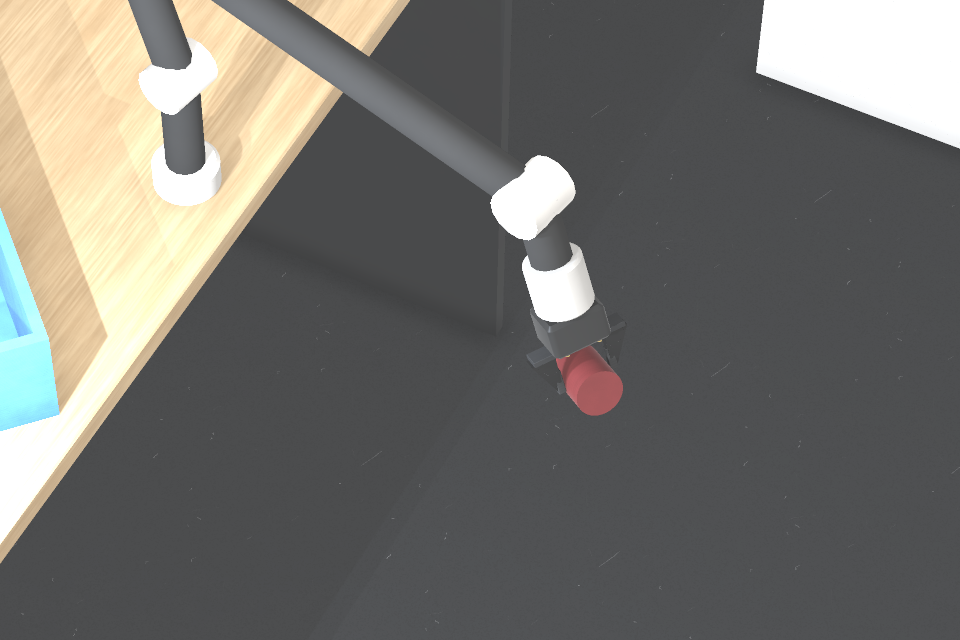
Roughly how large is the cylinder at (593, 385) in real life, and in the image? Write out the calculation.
Physical span ~ 6.3 cm
Edges: (569, 356), (611, 407)
Span in pixels = sqrt((611 - 569)**2 + (407 - 356)**2) = 66 px
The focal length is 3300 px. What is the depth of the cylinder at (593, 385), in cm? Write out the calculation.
Depth = focal length * physical span / span in pixels = 3300 * 6.3 / 66 = 315.0 cm
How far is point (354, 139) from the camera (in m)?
4.246
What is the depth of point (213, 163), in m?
3.399
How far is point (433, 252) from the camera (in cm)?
434.3
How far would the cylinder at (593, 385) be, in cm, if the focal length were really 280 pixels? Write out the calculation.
Depth = focal length * physical span / span in pixels = 280 * 6.3 / 66 = 26.7 cm
